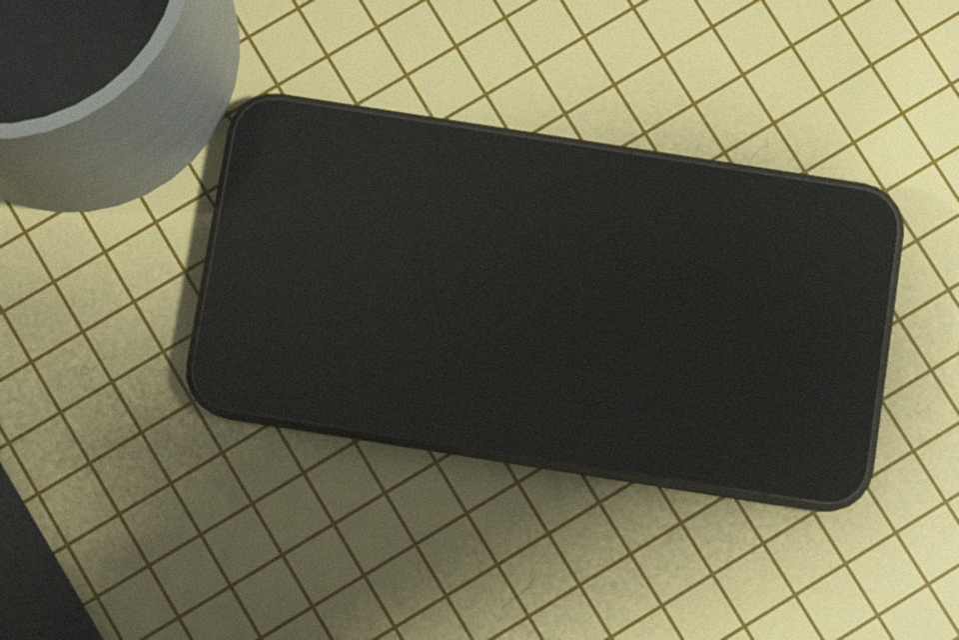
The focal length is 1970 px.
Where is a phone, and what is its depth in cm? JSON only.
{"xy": [547, 302], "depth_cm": 45.0}
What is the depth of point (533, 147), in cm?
45.5
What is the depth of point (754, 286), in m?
0.451
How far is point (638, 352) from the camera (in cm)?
44.9
